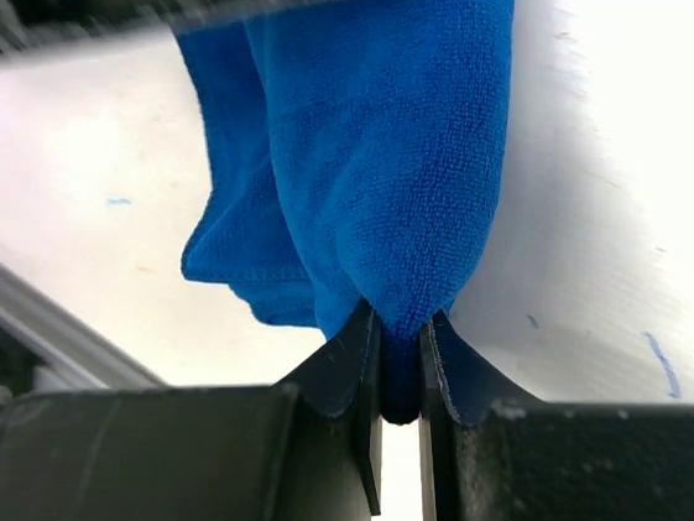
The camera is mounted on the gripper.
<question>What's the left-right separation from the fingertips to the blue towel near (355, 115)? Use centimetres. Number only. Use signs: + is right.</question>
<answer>-1.3</answer>
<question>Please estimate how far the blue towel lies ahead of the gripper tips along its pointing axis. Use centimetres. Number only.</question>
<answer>3.5</answer>
